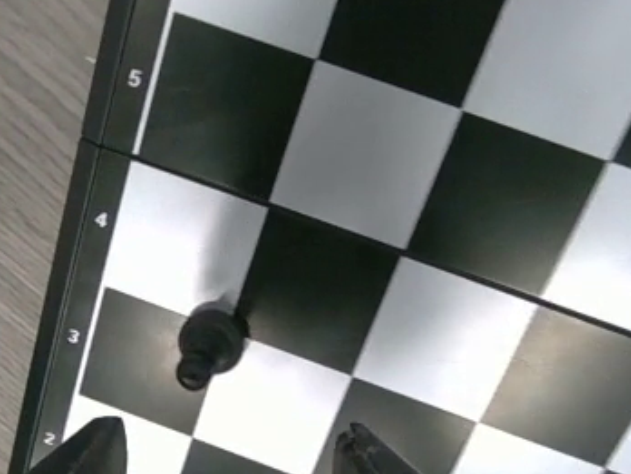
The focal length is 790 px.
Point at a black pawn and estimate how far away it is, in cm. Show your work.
Location: (213, 335)
Edge pixels: (176, 377), (236, 317)
Span in the image = sqrt((236 - 176)^2 + (377 - 317)^2) = 85 px
Real span: about 2.0 cm
Distance = focal length * real span / span in the image = 790 * 2.0 / 85 = 18.6 cm
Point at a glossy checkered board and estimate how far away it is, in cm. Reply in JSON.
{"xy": [582, 184], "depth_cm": 16.1}
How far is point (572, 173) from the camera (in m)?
0.160
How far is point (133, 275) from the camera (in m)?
0.187
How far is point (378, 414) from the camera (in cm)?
18.9
